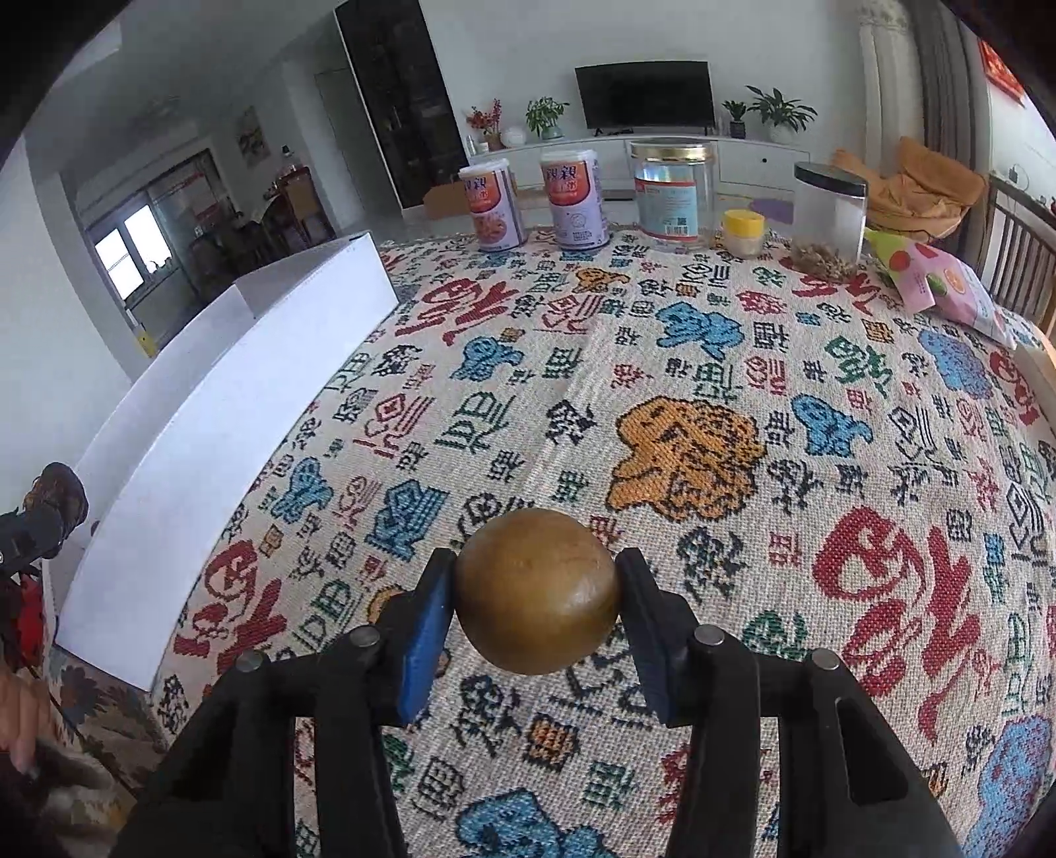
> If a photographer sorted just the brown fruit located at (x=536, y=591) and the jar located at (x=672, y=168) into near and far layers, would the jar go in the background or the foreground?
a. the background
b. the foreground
a
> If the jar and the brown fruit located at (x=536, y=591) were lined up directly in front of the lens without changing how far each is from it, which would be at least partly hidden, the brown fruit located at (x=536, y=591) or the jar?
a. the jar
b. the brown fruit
a
